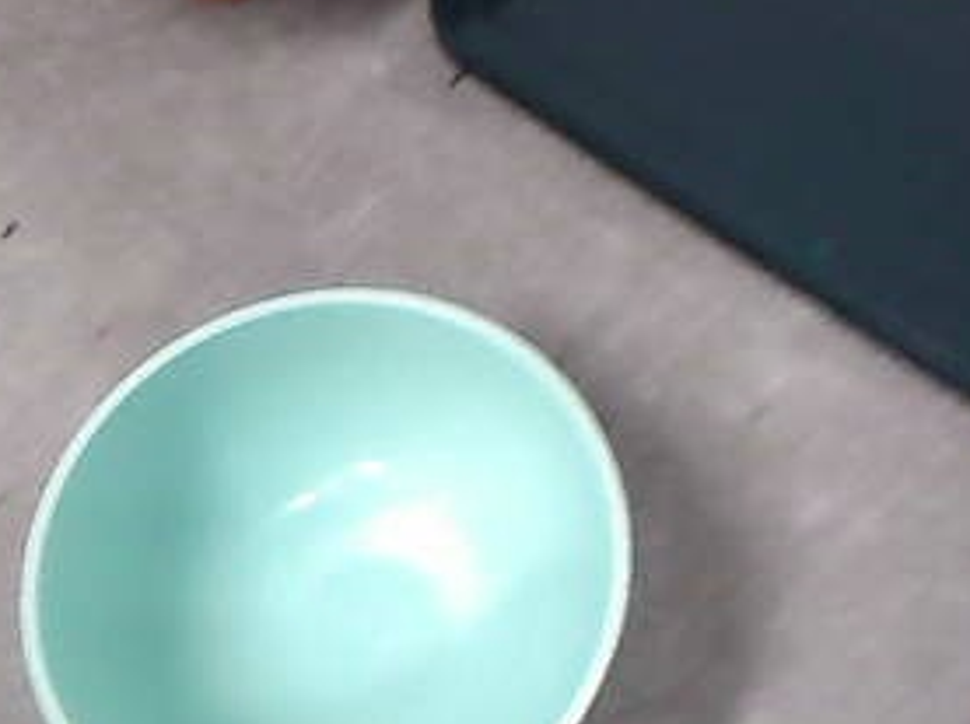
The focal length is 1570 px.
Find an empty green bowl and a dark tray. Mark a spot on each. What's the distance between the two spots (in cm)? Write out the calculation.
Empty green bowl: at (327, 578), depth ≈ 35.9 cm
Dark tray: at (968, 85), depth ≈ 36.4 cm
Gap in the image plane ≈ 18.6 cm
Depth gap = 36.4 − 35.9 = 0.5 cm
Total distance = √(gap in the image plane² + depth gap²) = √(18.6² + 0.5²) = 18.6 cm
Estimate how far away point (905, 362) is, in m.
0.349
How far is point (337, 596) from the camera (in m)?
0.358
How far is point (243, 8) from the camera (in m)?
0.426
